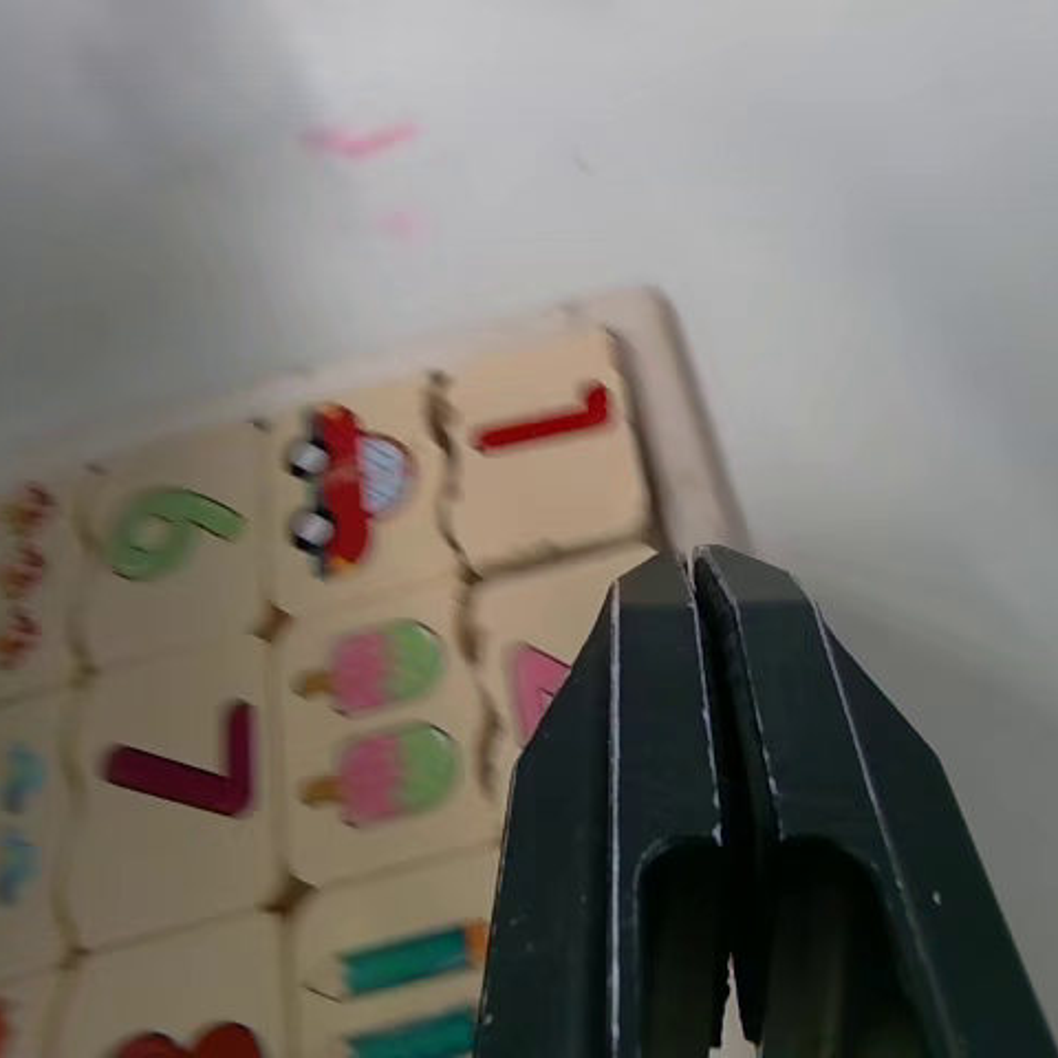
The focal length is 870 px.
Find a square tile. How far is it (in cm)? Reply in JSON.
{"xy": [353, 461], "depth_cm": 13.0}
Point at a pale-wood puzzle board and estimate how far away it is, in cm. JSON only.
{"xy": [236, 662], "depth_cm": 11.8}
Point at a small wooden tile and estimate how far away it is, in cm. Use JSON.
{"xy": [173, 519], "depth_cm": 13.1}
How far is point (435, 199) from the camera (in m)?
0.157
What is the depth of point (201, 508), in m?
0.131
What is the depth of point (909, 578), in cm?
11.5
